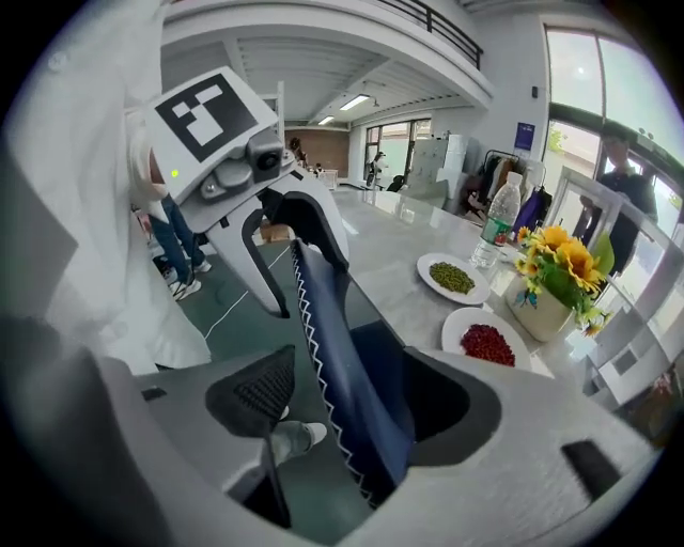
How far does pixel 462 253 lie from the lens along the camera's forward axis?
379 mm

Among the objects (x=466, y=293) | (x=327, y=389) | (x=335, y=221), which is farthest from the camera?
(x=466, y=293)

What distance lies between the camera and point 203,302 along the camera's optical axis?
3.516ft

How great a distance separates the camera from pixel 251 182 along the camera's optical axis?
0.108 metres

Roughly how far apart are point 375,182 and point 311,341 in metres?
5.430

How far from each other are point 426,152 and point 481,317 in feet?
13.128

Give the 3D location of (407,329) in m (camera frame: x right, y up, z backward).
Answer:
(0.086, -0.083, -0.202)

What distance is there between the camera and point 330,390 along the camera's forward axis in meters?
0.083

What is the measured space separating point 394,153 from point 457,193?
2.625m

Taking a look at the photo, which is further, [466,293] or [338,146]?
[338,146]

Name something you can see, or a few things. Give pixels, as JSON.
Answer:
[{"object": "backrest", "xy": [342, 353]}]

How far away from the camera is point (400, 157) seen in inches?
153.20

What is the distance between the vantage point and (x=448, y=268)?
11.65 inches

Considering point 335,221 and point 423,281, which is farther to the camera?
point 423,281

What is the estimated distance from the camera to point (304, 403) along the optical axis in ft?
2.029

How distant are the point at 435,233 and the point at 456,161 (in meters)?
3.065

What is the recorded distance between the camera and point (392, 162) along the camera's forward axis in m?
4.165

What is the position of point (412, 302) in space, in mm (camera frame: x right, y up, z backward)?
(108, -55, -240)
